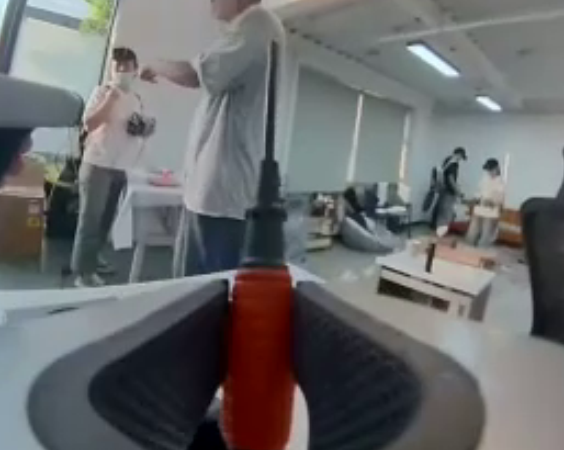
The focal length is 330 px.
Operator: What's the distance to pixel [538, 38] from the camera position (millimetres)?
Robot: 2727 mm
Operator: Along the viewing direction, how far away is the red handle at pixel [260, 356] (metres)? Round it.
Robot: 0.11 m
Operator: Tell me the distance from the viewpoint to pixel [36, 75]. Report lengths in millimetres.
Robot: 2429 mm
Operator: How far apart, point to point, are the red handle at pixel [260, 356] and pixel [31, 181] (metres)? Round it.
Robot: 3.10 m
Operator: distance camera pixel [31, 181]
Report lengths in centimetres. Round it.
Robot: 238 cm
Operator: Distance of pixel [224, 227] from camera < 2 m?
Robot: yes
